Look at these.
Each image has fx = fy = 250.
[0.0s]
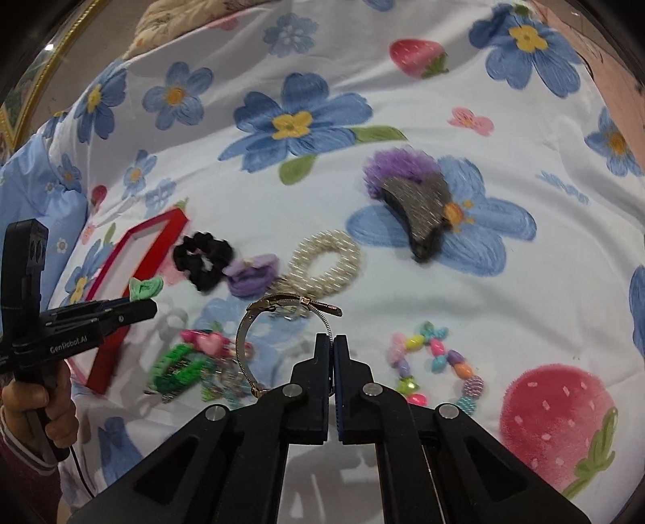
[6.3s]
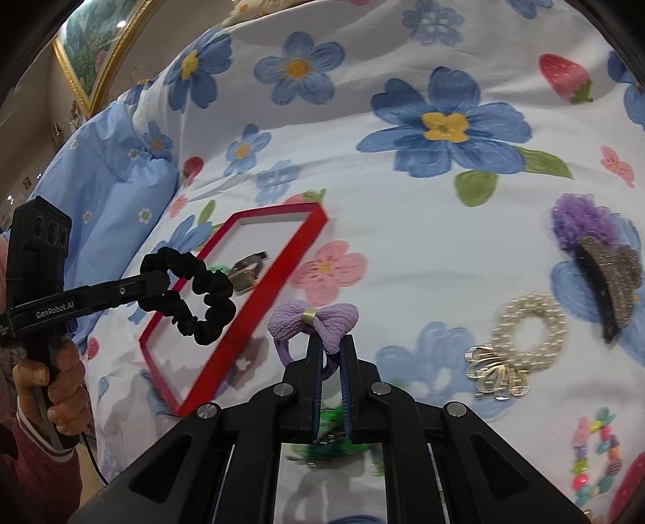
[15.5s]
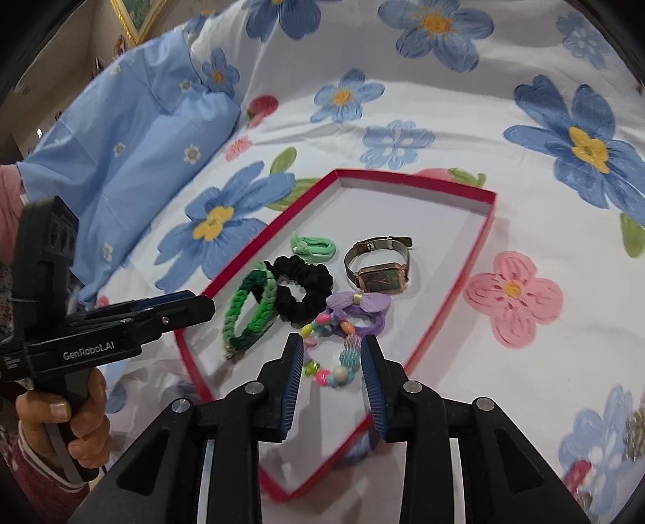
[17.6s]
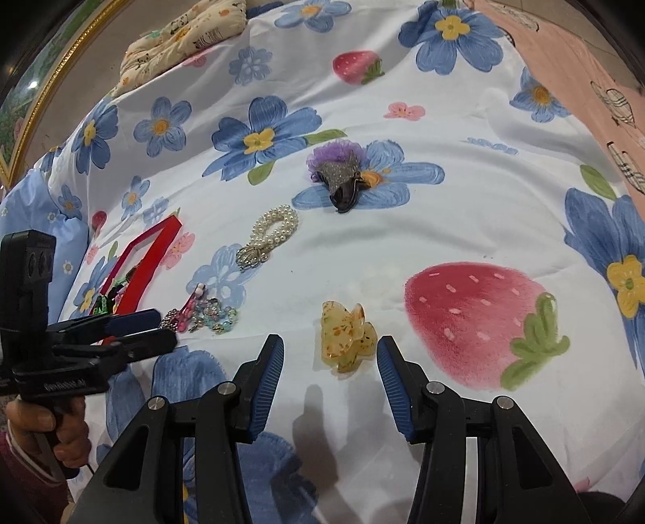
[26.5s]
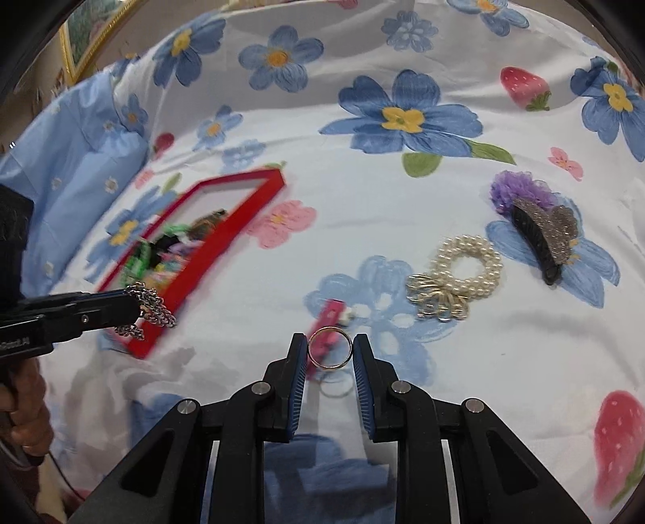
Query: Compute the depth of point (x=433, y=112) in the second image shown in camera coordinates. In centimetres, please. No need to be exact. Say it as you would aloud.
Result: Thirty-two centimetres
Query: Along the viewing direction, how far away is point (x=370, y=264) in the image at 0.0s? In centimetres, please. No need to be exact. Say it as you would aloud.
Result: Nineteen centimetres
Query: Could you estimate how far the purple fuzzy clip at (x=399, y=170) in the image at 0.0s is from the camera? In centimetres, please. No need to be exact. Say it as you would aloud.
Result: Twenty-two centimetres
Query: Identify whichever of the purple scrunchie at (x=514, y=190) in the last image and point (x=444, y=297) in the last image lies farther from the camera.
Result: The purple scrunchie at (x=514, y=190) in the last image
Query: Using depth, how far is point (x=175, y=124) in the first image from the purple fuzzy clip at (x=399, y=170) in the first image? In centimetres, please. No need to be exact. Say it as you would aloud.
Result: Fifty-one centimetres
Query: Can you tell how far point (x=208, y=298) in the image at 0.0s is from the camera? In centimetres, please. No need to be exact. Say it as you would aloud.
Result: Twenty-two centimetres
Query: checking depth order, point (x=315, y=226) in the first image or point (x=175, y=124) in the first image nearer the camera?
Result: Point (x=315, y=226) in the first image
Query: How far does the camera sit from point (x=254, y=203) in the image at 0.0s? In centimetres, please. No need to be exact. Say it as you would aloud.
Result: Twenty-nine centimetres
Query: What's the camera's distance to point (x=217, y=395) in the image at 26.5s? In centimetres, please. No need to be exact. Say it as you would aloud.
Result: Fifteen centimetres
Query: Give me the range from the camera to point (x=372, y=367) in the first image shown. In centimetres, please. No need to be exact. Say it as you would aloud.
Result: Fifteen centimetres
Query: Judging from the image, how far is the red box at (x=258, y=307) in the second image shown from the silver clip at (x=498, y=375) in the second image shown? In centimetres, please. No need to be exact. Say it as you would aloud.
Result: Twenty-two centimetres
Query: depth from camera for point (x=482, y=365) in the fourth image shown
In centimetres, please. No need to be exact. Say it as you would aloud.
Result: Twelve centimetres
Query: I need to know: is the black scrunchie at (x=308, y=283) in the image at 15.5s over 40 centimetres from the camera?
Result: No
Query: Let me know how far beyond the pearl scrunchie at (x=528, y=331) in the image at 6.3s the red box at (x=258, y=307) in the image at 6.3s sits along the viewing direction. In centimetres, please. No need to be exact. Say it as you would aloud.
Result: Eleven centimetres
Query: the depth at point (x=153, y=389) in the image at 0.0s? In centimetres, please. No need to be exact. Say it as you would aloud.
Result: Fifteen centimetres
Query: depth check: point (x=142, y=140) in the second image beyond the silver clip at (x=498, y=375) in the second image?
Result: Yes
